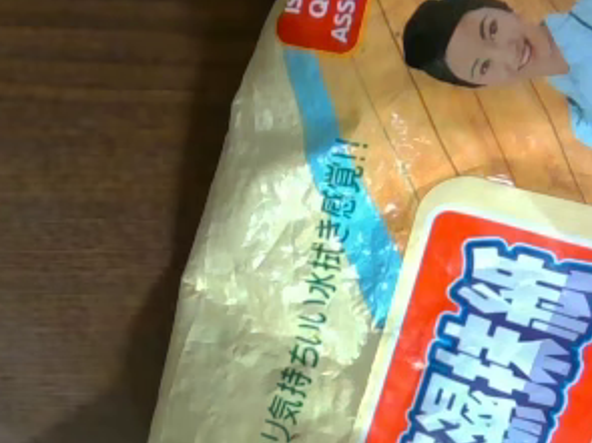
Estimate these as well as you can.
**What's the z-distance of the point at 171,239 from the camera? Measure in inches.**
~6.5 inches.

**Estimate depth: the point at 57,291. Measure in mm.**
~166 millimetres.

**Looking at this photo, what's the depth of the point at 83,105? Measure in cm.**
~15.6 centimetres.

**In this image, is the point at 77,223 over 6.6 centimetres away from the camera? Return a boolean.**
True

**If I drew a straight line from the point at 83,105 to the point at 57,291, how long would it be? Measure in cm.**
~4.9 centimetres.

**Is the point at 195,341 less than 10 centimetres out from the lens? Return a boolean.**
False

